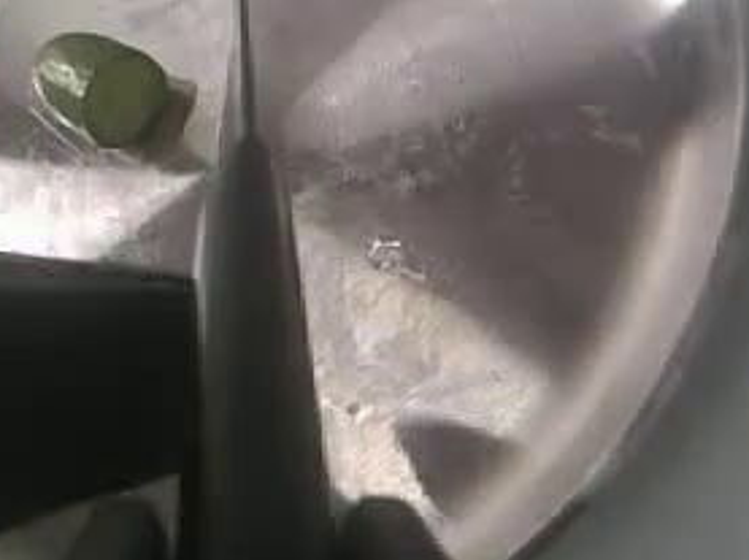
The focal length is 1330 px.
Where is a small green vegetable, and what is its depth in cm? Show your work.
Location: (106, 90)
Endpoints: (48, 44), (154, 123)
Size in the image = sqrt((154 - 48)^2 + (123 - 44)^2) = 132 px
Real size: about 3.5 cm
Depth = focal length * real size / size in the image = 1330 * 3.5 / 132 = 35.3 cm
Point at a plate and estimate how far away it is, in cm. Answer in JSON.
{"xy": [552, 79], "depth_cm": 29.4}
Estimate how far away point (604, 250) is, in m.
0.275
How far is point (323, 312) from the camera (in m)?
0.305
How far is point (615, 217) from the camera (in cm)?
27.6
